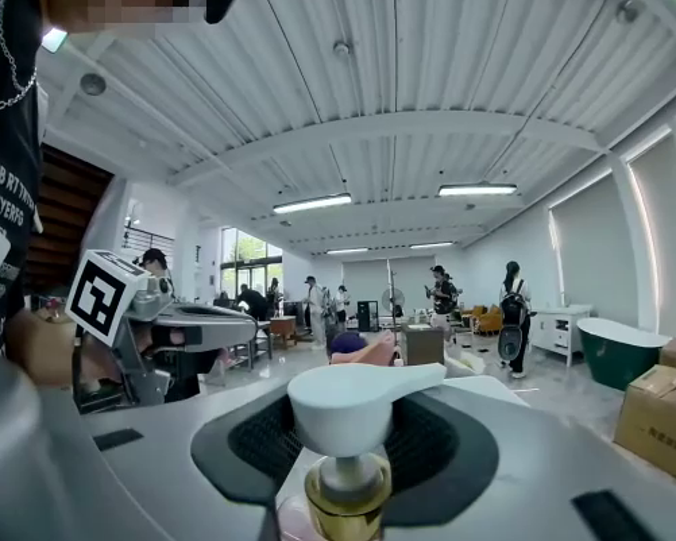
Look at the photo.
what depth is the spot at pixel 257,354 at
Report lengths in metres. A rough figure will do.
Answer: Approx. 3.72 m
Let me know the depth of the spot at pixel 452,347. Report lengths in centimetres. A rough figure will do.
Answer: Approx. 354 cm
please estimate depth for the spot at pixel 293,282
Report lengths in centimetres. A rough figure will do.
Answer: Approx. 539 cm
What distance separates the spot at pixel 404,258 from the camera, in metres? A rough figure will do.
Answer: Approx. 5.26 m
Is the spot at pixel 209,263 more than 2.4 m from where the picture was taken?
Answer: Yes
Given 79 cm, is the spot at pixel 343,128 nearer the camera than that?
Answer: No
